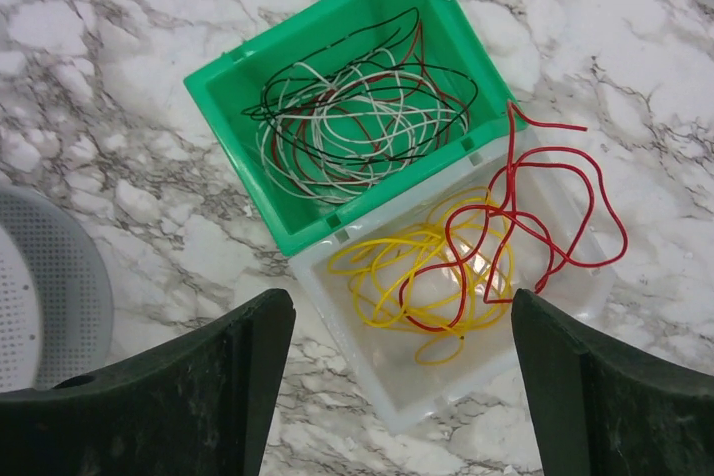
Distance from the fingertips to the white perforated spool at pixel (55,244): 0.315 m.
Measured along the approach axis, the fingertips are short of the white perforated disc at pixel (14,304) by 0.056 m.
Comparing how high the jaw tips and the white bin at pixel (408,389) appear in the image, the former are higher.
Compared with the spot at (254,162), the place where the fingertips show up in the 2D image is lower.
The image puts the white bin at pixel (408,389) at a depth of 0.286 m.
